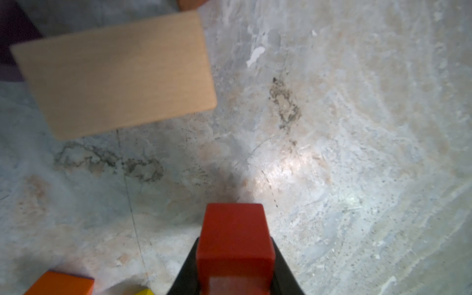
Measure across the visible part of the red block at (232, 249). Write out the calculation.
True span ≈ 3.1 cm
Edges: (197, 249), (273, 249)
Span in the image = 273 - 197 = 76 px
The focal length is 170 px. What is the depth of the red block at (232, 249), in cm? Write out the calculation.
Depth = focal length × true span / span in the image = 170 × 3.1 / 76 = 6.9 cm
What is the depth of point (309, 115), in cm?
9.5
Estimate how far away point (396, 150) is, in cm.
10.6
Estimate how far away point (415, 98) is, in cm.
9.8
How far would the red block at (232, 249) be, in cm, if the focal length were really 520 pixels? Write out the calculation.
Depth = focal length × true span / span in the image = 520 × 3.1 / 76 = 21.2 cm
